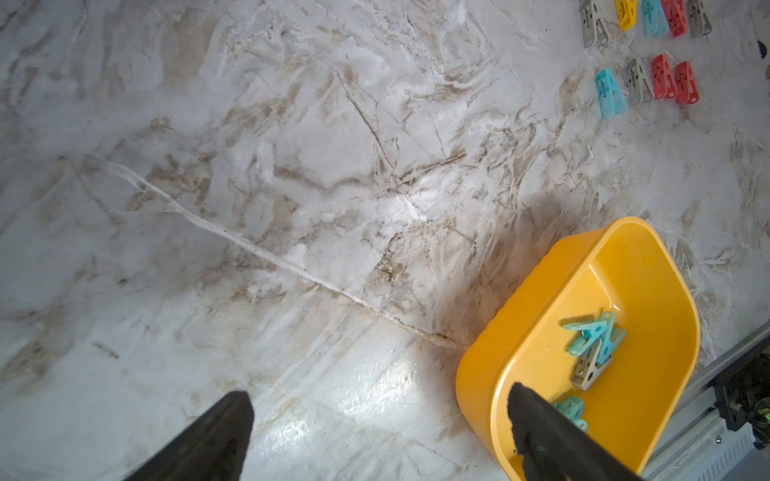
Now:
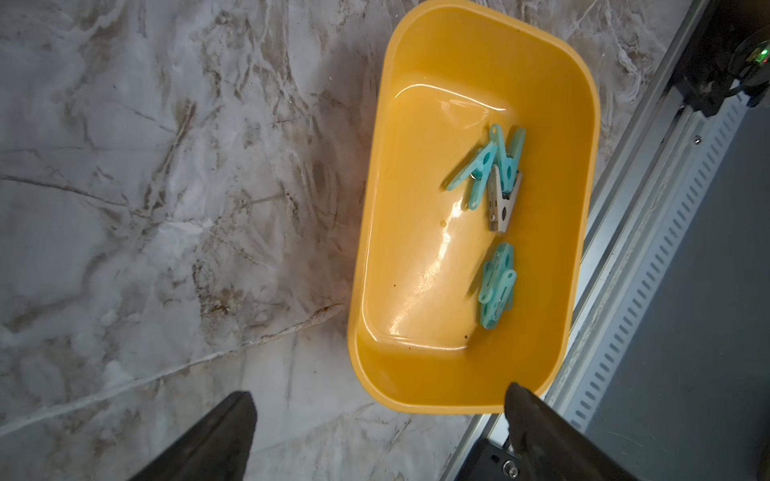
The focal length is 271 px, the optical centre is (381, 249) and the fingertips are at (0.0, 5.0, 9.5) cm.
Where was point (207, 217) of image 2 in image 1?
[426, 214]
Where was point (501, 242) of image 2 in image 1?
[576, 396]
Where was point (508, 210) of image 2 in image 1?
[594, 376]
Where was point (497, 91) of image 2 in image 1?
[621, 294]
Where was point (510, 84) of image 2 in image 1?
[636, 298]
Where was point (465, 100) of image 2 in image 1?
[598, 282]
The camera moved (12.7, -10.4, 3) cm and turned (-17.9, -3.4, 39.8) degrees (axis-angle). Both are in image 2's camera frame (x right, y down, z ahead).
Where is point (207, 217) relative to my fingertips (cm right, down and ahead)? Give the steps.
In image 1: (426, 214)
Lens distortion: small
Without the rotation = (426, 214) rotated by (17.9, 3.4, -39.8) degrees = (380, 97)
Shift in x = 380 - 207 = 173 px
Pixels from centre = 380 - 381 = -1 px
Depth = (focal length · move right - pixels from centre · move ahead) / shift = (271 · 12.7 - (-1) · 3) / 173 = (3441.7 - (-3)) / 173 = 3444.7 / 173 = 19.9 cm
Right of the camera ≈ -12.8 cm
Down from the camera ≈ -2.2 cm
From the fingertips = (right, down, depth) - fingertips = (-12.8, -2.2, 19.9) - (0.0, 5.0, 9.5) = (-12.8, -7.2, 10.4) cm
Between the fingers? no
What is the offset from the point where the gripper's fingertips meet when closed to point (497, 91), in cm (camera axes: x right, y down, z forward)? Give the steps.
In image 1: (621, 294)
Lens distortion: small
Without the rotation = (621, 294) rotated by (17.9, 3.4, -39.8) degrees = (614, 18)
Shift in x = 614 - 497 = 117 px
Pixels from centre = 614 - 381 = 233 px
Depth = (focal length · move right - pixels from centre · move ahead) / shift = (271 · 12.7 - 233 · 3) / 117 = (3441.7 - 699) / 117 = 2742.7 / 117 = 23.4 cm
Right of the camera ≈ 10.1 cm
Down from the camera ≈ -12.8 cm
From the fingertips = (right, down, depth) - fingertips = (10.1, -12.8, 23.4) - (0.0, 5.0, 9.5) = (10.1, -17.8, 13.9) cm
Between the fingers? no
